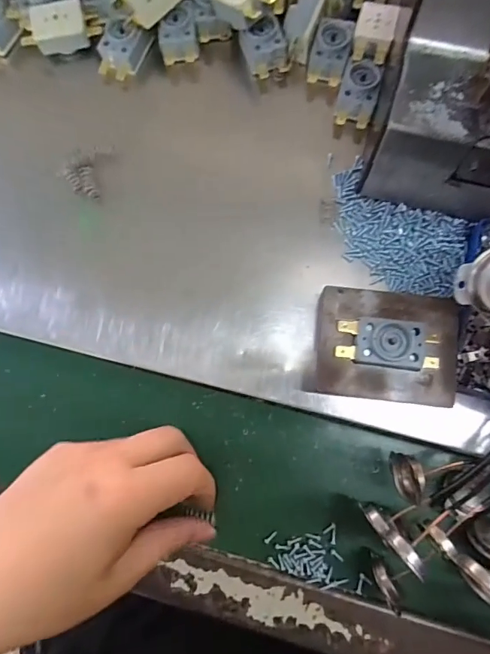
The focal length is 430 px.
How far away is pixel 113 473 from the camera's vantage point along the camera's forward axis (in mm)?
215

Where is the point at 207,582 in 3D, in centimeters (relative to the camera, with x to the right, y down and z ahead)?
(-2.4, 16.4, 27.8)

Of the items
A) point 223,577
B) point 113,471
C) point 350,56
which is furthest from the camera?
point 350,56

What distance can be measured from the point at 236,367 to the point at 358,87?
213 millimetres

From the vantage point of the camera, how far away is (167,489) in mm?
221

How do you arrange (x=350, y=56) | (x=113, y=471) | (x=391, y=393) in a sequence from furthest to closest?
(x=350, y=56), (x=391, y=393), (x=113, y=471)

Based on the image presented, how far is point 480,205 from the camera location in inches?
10.99

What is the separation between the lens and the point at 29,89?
0.37 meters

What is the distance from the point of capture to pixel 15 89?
37.1 centimetres

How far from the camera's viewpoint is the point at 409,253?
28.7 centimetres

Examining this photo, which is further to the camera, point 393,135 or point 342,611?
point 342,611

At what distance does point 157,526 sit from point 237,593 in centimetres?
8.1

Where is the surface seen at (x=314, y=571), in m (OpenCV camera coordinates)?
(0.044, 0.156, 0.276)

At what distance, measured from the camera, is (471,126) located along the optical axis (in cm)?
22.2

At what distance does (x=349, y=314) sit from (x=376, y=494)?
4.76 inches

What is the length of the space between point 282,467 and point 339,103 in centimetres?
25.6

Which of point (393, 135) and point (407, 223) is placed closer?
point (393, 135)

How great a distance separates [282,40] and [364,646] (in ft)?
1.34

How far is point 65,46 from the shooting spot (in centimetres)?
33.2

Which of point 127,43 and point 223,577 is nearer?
point 223,577

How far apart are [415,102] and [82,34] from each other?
0.839 ft

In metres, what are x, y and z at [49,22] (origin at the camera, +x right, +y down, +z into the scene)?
(-0.146, -0.227, 0.324)

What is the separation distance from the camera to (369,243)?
292mm
